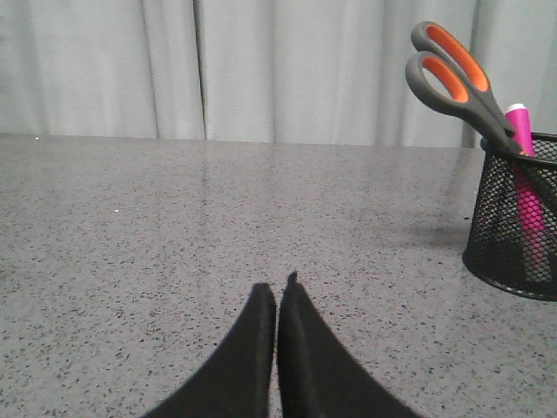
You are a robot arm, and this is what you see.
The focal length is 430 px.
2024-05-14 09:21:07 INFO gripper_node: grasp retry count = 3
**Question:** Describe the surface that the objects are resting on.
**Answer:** It is a flat, speckled grey surface that looks like granite.

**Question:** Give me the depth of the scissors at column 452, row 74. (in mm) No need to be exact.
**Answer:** 293

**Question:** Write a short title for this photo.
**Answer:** Desk Holder on a Speckled Surface

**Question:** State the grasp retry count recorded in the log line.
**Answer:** The grasp retry count recorded is 3.

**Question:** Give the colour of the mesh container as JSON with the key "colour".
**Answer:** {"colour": "black"}

